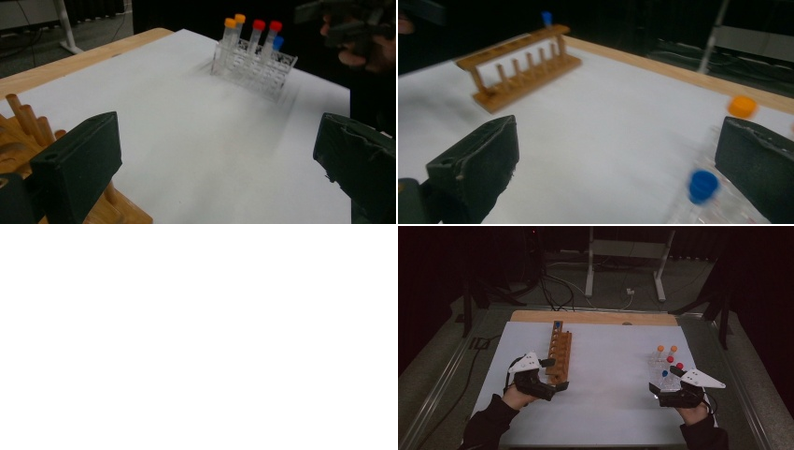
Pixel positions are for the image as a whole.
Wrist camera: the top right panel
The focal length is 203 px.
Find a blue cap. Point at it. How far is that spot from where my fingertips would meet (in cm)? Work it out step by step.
Where the fingertips would meet: pixel (611, 127), depth ≈ 11.2 cm
Blue cap: pixel (703, 184), depth ≈ 12.1 cm
Ahead = object depth - fingertip depth = 12.1 - 11.2 = 0.9 cm
Right of the fingertips ≈ 5.6 cm
Down from the fingertips ≈ 3.5 cm
Straight-line distance = √(ahead² + right² + down²) = √(0.9² + 5.6² + 3.5²) = 6.7 cm
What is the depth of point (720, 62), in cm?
179.6
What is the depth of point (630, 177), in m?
0.257
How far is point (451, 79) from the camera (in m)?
0.454
